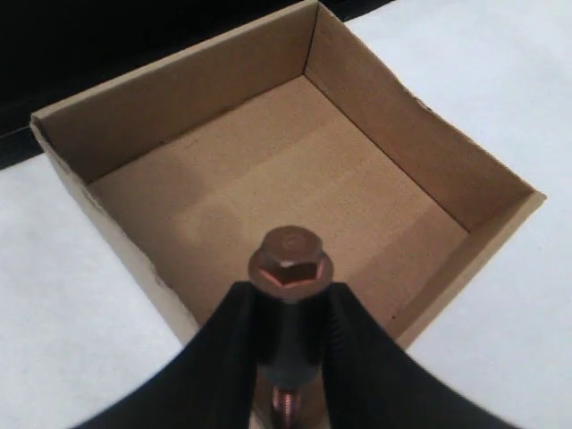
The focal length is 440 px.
> Could you figure out which of the spot at <367, 109> and the spot at <96, 145> is farther away?
Looking at the spot at <367, 109> and the spot at <96, 145>, the one further back is the spot at <367, 109>.
> Tell me the depth offset from the spot at <178, 326> to the spot at <516, 146>.
With the spot at <178, 326> set to zero depth, the spot at <516, 146> sits at 4.0 inches.
> From the camera's point of view, which is nearer: the spot at <169, 335> or the spot at <470, 312>?
The spot at <169, 335> and the spot at <470, 312> differ in depth, and the closer of them is the spot at <169, 335>.
> How far away from the viewer does the spot at <5, 86> sit?
Seen from the camera, the spot at <5, 86> lies at a depth of 8.0 inches.
> Measure the spot at <5, 86> to the spot at <169, 335>, straight line.
The straight-line distance between the spot at <5, 86> and the spot at <169, 335> is 5.4 inches.
> Calculate the distance from the spot at <367, 109> to the spot at <96, 145>.
The segment joining the spot at <367, 109> and the spot at <96, 145> has a length of 5.3 inches.
